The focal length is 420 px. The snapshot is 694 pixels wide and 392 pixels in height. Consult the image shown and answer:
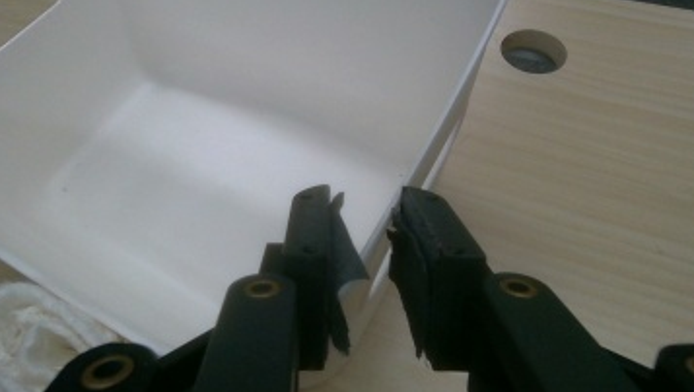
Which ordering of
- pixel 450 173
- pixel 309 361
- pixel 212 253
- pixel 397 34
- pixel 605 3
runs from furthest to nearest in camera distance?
pixel 605 3 > pixel 450 173 > pixel 212 253 > pixel 397 34 > pixel 309 361

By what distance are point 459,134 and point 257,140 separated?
14.0cm

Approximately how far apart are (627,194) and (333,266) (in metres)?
0.259

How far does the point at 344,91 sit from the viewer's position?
0.870 ft

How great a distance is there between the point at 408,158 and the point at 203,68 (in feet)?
0.530

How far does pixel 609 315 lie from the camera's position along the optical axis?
0.777 feet

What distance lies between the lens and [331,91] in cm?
26.9

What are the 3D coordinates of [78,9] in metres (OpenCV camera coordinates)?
(-0.176, -0.123, 0.265)

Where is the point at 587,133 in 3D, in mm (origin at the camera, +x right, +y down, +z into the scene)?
(164, -43, 295)

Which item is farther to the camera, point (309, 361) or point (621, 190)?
point (621, 190)

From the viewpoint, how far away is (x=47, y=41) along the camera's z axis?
0.848 ft

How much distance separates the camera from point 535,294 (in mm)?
70

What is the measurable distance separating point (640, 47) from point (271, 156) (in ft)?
0.957

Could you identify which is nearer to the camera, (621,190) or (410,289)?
(410,289)

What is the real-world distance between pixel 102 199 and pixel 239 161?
96mm

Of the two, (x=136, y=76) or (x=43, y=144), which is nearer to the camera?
(x=43, y=144)

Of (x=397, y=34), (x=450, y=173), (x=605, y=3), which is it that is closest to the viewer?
(x=397, y=34)

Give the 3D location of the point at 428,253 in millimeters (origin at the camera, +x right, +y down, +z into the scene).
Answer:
(15, 11, 80)

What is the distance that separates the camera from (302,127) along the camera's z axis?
290 millimetres

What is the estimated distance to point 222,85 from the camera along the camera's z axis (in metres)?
0.301

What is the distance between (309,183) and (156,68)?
0.154 metres

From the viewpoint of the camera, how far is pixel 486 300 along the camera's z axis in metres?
0.069

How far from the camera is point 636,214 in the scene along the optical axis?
0.265 meters
